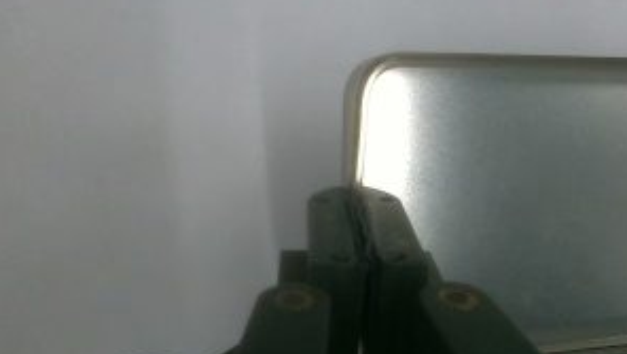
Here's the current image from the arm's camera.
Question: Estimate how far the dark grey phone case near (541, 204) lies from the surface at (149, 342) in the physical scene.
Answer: 112 millimetres

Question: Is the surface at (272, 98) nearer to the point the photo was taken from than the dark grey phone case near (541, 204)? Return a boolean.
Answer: False

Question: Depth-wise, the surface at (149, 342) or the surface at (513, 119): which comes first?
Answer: The surface at (513, 119)

